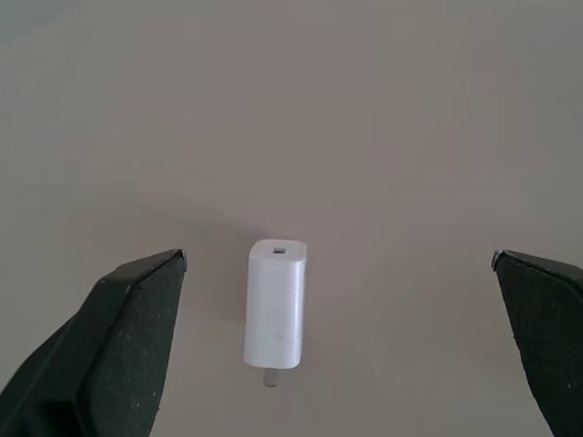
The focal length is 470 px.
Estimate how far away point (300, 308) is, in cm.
18.5
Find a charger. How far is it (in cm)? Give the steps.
Position in the image: (276, 319)
Edge pixels: (246, 311), (302, 314)
Size in pixels = sqrt((302 - 246)**2 + (314 - 311)**2) = 56 px
True size ~ 2.2 cm
Distance = focal length * true size / size in pixels = 470 * 2.2 / 56 = 18.5 cm
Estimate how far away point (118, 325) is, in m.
0.069
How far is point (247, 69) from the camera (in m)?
0.205
